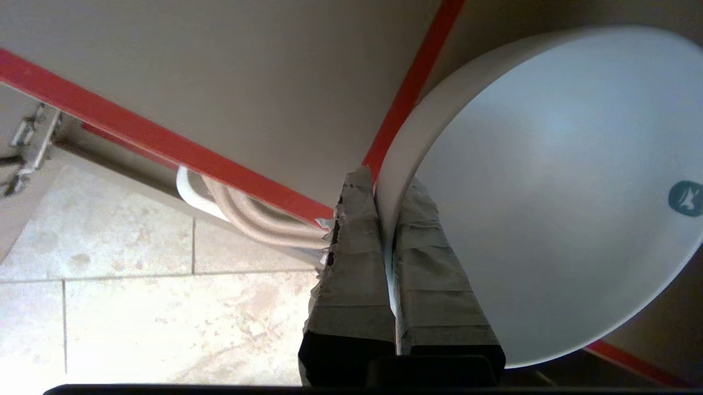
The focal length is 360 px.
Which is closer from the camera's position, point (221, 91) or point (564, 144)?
point (221, 91)

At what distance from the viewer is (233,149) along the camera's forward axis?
131 millimetres

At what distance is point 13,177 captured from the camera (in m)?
0.355

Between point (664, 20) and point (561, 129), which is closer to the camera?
point (561, 129)

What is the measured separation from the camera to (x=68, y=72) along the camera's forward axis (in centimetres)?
10.9

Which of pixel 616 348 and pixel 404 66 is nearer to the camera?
pixel 404 66

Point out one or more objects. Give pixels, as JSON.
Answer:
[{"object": "dish", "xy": [549, 181]}]

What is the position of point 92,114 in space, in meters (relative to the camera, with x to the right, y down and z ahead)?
(-0.084, -0.028, 0.114)

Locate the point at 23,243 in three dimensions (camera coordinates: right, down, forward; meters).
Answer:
(-0.477, 0.061, 0.510)

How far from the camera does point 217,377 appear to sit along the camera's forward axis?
67.4 cm

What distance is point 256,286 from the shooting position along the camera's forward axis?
25.39 inches

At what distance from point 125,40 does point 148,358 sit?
647 millimetres

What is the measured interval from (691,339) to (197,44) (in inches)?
14.83

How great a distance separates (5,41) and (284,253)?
0.549m

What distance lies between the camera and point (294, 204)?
0.143 meters

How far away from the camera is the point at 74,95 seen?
0.367ft

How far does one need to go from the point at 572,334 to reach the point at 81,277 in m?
0.649

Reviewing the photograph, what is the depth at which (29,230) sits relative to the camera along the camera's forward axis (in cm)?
51.1
